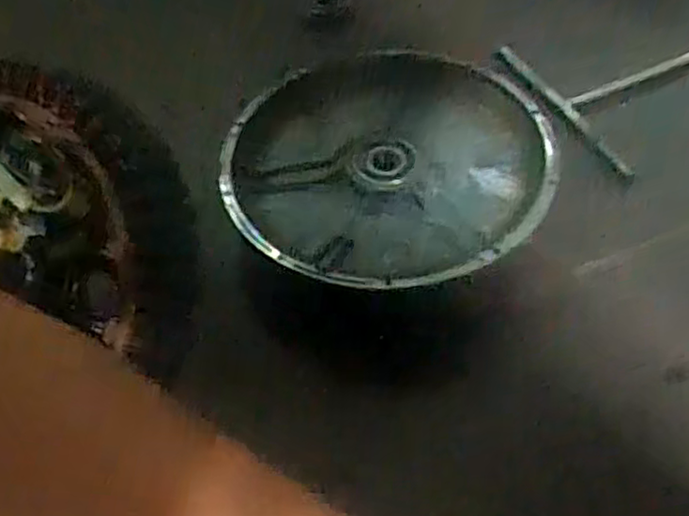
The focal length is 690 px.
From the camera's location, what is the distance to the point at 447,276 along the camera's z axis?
40.4 centimetres

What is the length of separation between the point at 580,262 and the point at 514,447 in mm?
121

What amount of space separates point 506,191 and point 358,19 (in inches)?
22.09

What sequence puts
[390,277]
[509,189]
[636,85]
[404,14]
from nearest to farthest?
[390,277] < [509,189] < [636,85] < [404,14]

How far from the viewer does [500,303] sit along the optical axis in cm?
41.1

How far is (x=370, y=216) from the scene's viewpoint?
473mm

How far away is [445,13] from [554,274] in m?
0.492

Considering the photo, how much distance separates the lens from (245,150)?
0.617 metres

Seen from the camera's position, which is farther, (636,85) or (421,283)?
(636,85)

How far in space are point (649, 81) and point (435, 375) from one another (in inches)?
11.79

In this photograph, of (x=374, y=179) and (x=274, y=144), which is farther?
(x=274, y=144)

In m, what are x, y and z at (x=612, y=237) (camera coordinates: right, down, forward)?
(0.176, -0.013, 0.454)

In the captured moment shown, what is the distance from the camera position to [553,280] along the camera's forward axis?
417 millimetres

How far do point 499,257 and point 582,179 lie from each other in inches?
4.11

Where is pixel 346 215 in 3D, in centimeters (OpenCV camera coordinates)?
(0.2, -3.0, 48.0)

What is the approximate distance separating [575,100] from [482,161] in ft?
0.357

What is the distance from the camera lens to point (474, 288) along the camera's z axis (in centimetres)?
40.7

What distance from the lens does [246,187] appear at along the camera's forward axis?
492 millimetres

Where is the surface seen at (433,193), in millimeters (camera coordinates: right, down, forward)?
(60, -43, 465)

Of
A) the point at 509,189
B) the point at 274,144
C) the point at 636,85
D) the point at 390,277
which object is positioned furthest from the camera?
the point at 274,144

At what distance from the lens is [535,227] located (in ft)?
1.363

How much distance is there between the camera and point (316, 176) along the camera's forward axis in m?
0.481

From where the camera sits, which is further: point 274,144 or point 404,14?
point 404,14
